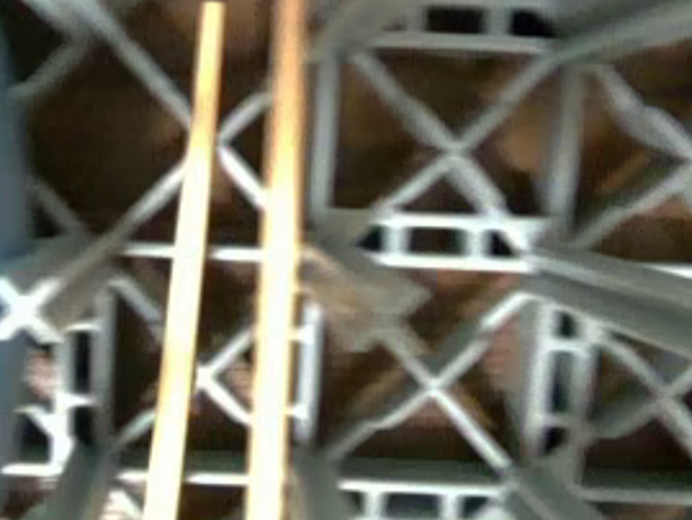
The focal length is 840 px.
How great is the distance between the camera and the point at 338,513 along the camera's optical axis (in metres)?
0.178

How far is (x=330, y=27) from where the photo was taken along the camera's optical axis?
17.1cm

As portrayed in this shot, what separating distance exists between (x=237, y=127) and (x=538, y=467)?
0.109 meters

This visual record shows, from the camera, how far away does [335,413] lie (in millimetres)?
210

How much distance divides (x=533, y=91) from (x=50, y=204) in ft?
0.383

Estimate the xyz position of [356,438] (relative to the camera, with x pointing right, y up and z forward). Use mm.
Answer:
(2, -44, 206)

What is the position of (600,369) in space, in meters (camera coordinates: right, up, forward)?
(0.060, -0.027, 0.217)

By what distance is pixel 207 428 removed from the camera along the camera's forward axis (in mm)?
204

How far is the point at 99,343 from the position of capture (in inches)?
7.54

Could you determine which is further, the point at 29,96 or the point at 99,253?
the point at 29,96

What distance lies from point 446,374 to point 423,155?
0.051 meters

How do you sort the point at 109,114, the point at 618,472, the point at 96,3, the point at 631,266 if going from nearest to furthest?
the point at 96,3
the point at 631,266
the point at 109,114
the point at 618,472

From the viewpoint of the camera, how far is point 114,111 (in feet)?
0.644

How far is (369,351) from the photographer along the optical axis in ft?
0.691

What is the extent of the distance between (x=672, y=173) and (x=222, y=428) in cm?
11.8

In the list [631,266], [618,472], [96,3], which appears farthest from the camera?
[618,472]

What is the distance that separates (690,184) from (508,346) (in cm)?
5.4

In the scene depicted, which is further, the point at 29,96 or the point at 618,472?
the point at 618,472

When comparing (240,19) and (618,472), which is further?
(618,472)

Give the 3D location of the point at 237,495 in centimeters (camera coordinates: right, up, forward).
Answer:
(-2.7, -6.0, 20.8)

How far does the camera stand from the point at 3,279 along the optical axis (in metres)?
0.116

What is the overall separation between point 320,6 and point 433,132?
3.8 centimetres

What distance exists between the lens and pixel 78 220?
0.197m
